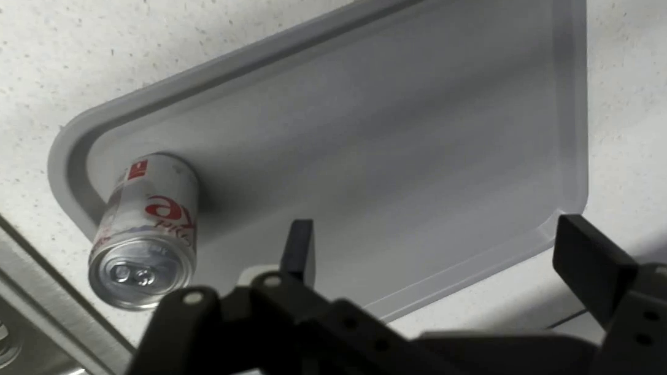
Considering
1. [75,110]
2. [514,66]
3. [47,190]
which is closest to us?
[75,110]

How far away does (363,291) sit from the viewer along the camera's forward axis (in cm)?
44.9

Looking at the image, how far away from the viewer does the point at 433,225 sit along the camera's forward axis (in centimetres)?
42.8

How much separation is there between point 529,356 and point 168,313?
7.7 centimetres

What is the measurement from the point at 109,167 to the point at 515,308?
45.6 cm

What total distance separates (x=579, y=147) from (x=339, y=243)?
9.59 inches

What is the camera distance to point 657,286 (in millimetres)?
102

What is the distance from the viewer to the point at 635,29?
37.6 cm

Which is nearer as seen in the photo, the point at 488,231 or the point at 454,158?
the point at 454,158

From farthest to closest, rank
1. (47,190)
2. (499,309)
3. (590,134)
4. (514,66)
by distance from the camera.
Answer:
(499,309), (590,134), (514,66), (47,190)

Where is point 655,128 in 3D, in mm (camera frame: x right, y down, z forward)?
(325, -59, 439)

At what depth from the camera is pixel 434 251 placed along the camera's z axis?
1.461ft

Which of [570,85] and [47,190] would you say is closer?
[47,190]

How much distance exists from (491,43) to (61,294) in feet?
1.312

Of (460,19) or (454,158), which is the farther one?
(454,158)

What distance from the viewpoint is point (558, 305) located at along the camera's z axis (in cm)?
54.5

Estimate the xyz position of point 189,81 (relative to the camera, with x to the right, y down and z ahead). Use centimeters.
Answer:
(-9.4, -7.0, 29.8)

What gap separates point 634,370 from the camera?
73 millimetres

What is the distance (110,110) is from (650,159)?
50.5 cm

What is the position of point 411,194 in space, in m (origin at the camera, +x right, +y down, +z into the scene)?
(0.071, 0.006, 0.404)

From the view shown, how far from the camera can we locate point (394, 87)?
0.350 m

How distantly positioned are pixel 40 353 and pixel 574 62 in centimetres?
65.7

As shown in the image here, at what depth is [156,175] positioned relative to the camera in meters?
0.301
